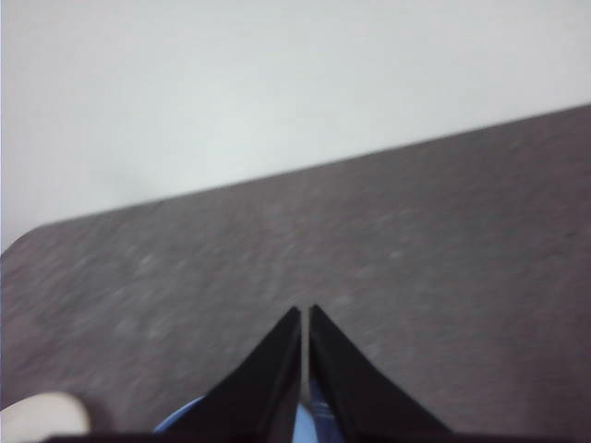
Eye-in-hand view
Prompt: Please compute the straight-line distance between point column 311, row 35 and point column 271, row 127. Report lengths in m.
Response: 0.165

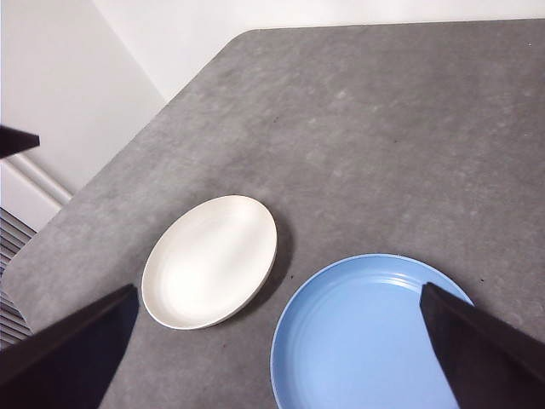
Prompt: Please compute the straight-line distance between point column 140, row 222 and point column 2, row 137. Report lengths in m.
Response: 0.332

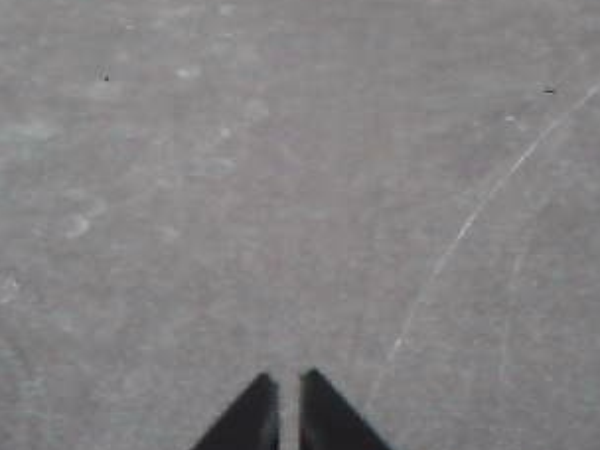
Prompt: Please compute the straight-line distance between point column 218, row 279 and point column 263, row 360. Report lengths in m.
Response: 0.044

